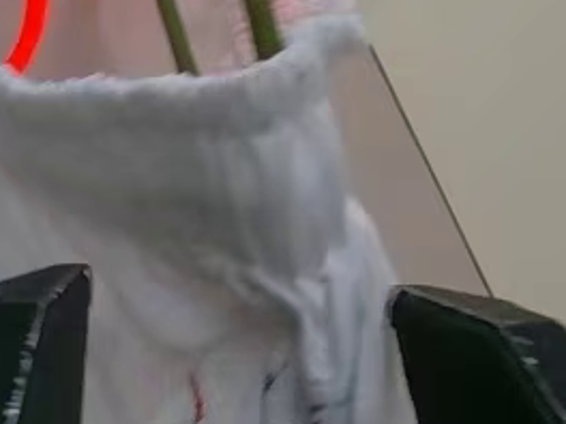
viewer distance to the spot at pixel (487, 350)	7.9 centimeters
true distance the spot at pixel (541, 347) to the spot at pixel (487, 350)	0.5 centimeters
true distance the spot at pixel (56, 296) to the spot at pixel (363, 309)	3.5 centimeters
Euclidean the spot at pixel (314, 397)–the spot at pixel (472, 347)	1.9 centimeters
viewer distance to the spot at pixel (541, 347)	7.7 centimeters
